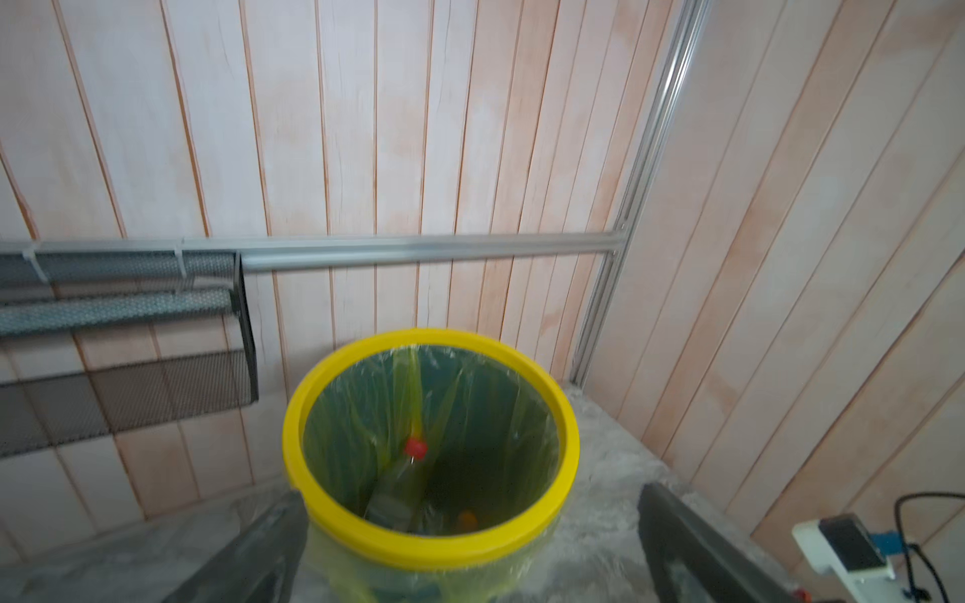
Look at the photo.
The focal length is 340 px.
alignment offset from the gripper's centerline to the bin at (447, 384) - 1 inch to the left / 8 inches down.
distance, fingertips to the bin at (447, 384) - 15 inches.
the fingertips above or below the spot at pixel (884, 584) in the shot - Above.
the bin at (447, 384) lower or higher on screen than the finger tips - Higher.
